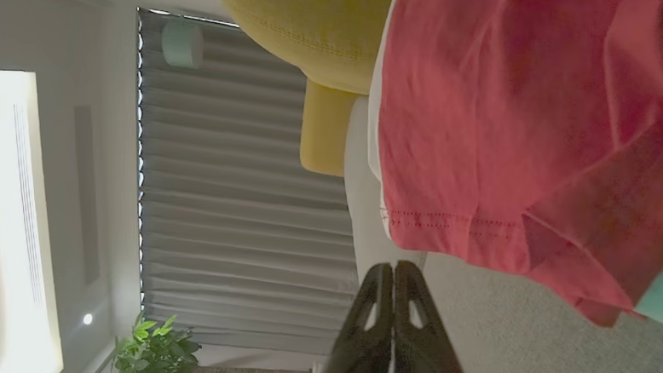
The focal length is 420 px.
Could you estimate how far pixel (112,144) is from the camera? Answer: It's about 3.80 m away.
Could you estimate how far the potted plant located at (154,365) is from the camera? Answer: It's about 3.43 m away.
Could you estimate how far pixel (250,293) is from the camera? Answer: It's about 4.17 m away.
